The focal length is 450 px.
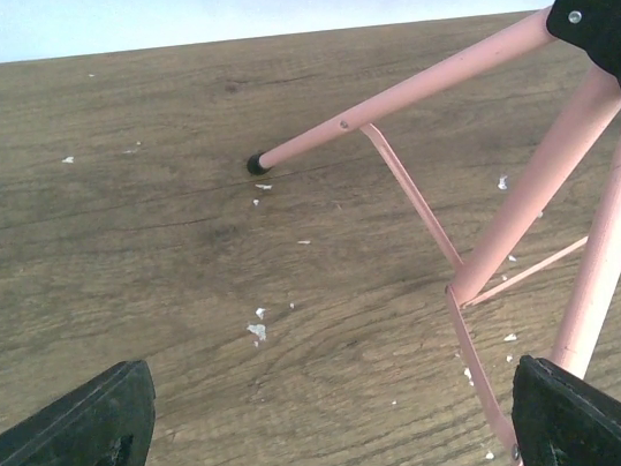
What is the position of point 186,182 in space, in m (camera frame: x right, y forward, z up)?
(-0.114, 0.419, 0.046)

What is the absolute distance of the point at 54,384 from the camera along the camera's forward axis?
31.6 centimetres

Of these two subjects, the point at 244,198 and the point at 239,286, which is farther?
the point at 244,198

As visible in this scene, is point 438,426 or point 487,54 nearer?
point 487,54

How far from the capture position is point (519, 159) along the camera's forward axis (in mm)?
459

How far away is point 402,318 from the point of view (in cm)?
35.4

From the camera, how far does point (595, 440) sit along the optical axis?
6.5 cm

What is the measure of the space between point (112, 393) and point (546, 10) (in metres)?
0.19

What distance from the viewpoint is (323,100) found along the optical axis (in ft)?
1.62

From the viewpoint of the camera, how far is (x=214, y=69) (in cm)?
51.5

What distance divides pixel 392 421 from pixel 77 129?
1.292 ft

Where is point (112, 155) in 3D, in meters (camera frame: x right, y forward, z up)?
(-0.188, 0.434, 0.074)

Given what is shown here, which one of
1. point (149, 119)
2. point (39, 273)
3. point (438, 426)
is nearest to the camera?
point (438, 426)

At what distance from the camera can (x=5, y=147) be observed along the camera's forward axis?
1.424 ft

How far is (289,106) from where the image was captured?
0.49m

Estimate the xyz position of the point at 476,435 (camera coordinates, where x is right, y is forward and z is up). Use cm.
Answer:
(11.4, 30.7, -13.9)

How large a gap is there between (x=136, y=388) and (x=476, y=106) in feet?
1.64

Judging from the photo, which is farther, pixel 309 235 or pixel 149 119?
pixel 149 119

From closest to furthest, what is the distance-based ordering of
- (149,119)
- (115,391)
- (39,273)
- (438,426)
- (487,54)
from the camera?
(115,391) < (487,54) < (438,426) < (39,273) < (149,119)

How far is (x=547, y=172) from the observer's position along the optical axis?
8.03 inches

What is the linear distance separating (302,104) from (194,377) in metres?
0.30

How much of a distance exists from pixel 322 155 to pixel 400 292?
6.38 inches

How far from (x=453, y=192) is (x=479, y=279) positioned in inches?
6.35
